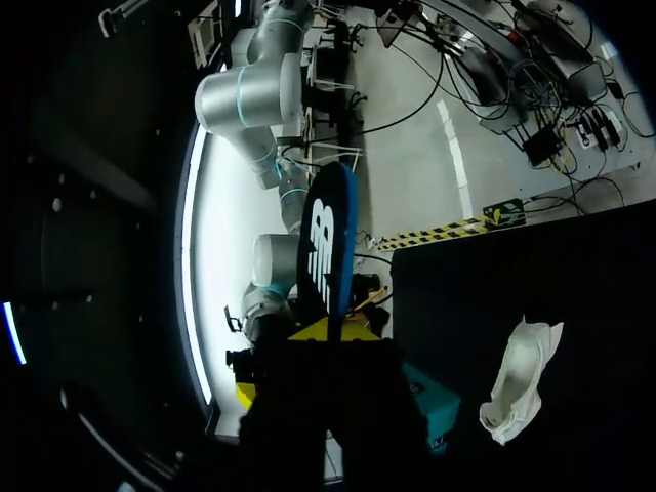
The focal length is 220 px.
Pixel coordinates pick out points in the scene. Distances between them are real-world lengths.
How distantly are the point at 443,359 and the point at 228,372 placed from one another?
11.626 feet

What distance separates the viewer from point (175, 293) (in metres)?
2.335

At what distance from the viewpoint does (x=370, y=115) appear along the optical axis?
2.552 meters

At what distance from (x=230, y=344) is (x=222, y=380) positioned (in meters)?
0.770

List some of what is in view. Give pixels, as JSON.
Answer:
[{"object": "insole", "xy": [523, 374]}]

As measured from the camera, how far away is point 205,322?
9.012ft

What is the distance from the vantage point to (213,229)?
2.862 m

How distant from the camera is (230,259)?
9.495 ft

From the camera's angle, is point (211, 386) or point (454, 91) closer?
point (454, 91)

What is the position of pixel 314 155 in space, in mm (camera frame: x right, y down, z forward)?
(-268, -1246, 2950)

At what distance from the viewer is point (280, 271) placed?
1.245 ft

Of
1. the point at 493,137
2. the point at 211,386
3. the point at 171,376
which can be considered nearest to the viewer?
the point at 493,137

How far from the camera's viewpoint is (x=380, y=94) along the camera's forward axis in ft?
7.350

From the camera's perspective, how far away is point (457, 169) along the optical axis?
1288 mm

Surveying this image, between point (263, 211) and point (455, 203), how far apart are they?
2.555 meters

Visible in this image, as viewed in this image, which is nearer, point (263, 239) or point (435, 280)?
point (263, 239)

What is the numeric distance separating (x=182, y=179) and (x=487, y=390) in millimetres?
3495

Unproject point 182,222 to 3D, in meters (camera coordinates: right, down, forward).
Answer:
(-2.039, -0.251, 2.424)
